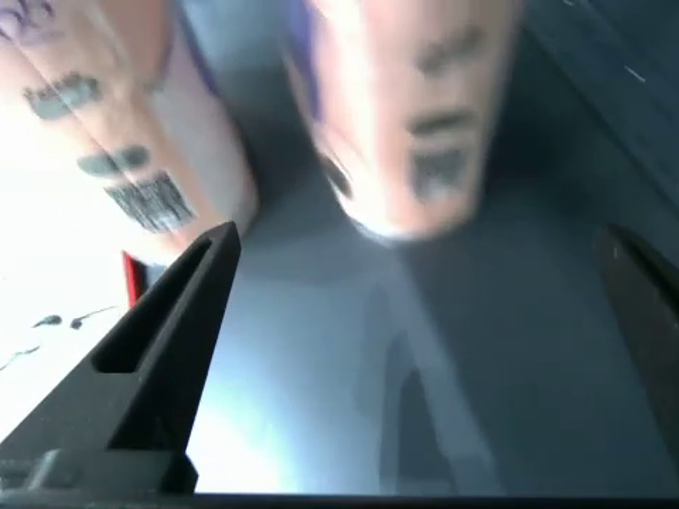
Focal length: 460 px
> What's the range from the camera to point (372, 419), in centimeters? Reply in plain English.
Point (372, 419) appears at a camera distance of 21.9 centimeters.
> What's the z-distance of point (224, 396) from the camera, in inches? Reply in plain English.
Looking through the camera, point (224, 396) is about 9.4 inches away.
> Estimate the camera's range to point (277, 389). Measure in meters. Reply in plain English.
Point (277, 389) sits 0.234 meters from the camera.
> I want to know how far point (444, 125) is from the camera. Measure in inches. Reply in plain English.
The distance from the camera to point (444, 125) is 7.8 inches.
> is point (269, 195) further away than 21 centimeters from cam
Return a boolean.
True
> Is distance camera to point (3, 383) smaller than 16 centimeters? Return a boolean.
False
